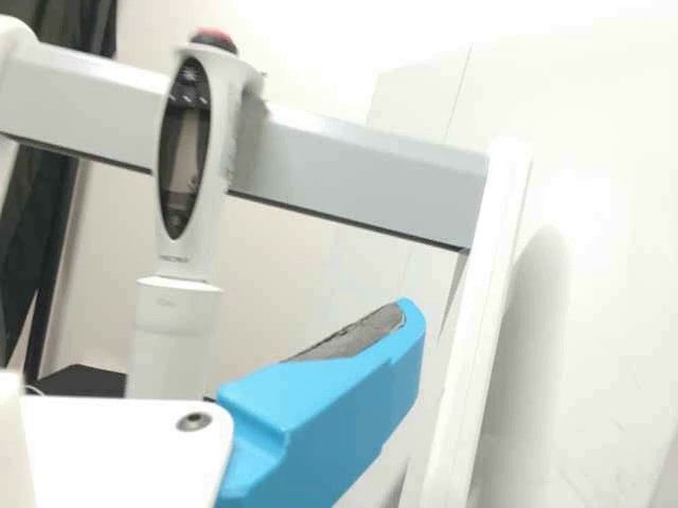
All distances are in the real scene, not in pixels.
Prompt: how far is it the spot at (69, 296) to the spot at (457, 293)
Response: 42.9 inches

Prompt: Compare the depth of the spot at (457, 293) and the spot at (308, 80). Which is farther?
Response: The spot at (308, 80)

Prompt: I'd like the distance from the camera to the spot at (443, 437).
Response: 8.1 inches

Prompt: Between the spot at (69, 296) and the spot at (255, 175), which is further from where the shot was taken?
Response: The spot at (69, 296)

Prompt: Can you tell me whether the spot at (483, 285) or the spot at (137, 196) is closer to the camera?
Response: The spot at (483, 285)

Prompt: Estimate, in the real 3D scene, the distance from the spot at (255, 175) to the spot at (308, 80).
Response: 30.3 inches

